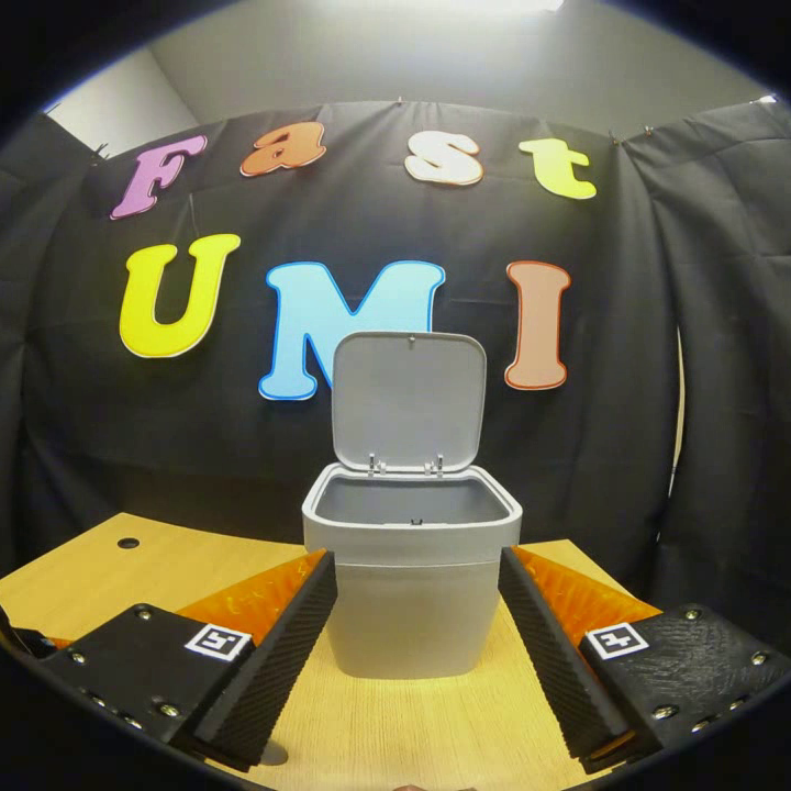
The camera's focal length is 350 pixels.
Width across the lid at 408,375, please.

roughly 19 cm

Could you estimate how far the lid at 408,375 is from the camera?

roughly 42 cm

